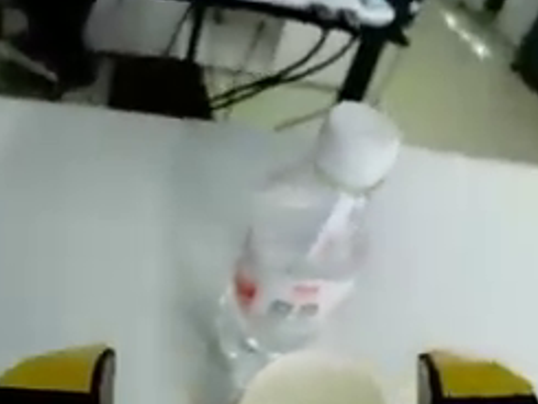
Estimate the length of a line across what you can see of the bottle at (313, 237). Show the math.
True size: about 5.4 cm
Endpoints: (250, 217), (362, 254)
Size in pixels = sqrt((362 - 250)^2 + (254 - 217)^2) = 118 px
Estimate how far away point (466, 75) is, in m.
2.805
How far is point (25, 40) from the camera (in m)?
1.510
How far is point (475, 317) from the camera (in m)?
0.338
